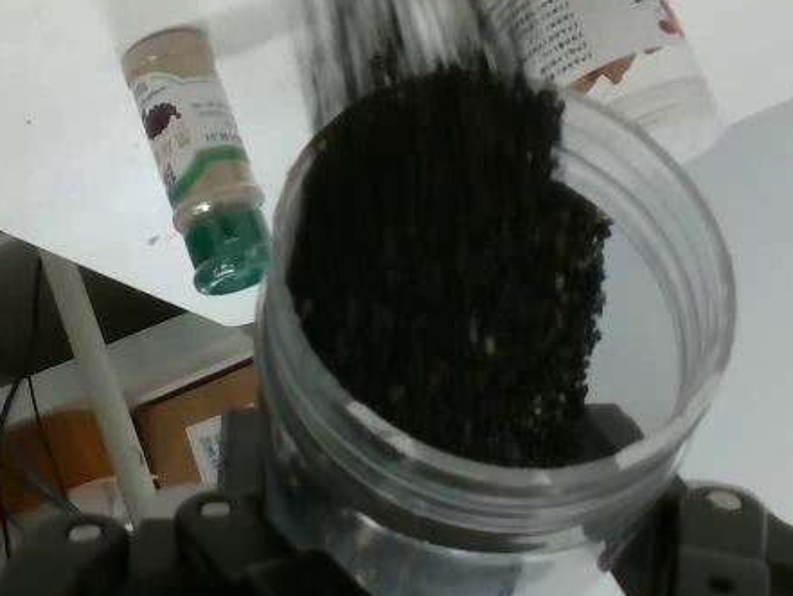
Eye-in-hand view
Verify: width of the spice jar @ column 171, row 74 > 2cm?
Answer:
Yes.
